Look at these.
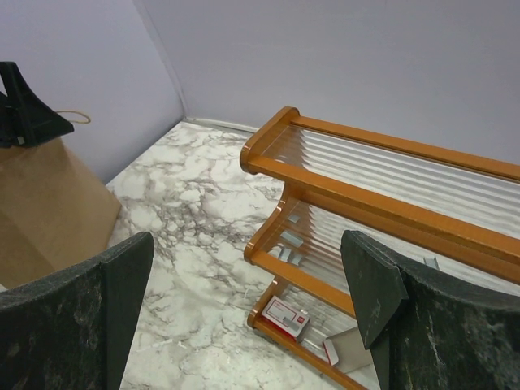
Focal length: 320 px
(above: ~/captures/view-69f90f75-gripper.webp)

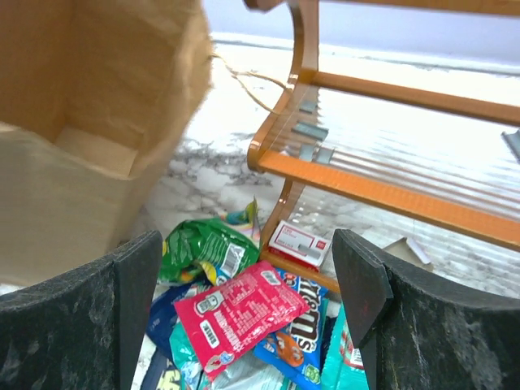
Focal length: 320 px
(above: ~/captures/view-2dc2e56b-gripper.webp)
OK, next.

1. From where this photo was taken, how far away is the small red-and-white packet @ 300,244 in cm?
38.8
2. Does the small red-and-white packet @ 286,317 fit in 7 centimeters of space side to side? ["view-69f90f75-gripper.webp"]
yes
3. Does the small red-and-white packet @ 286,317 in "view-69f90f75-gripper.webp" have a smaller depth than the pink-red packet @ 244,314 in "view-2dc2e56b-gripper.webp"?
no
